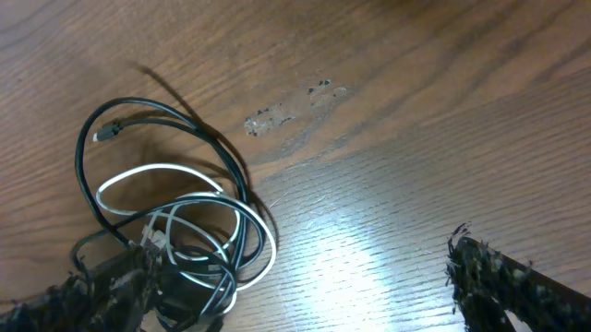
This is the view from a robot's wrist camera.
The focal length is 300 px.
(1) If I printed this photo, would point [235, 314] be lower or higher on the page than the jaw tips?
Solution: lower
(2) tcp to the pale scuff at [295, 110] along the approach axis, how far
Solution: 0.145 meters
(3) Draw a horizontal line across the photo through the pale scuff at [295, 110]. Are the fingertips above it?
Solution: no
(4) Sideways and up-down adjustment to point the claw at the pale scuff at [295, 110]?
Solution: 0.001 meters right / 0.016 meters up
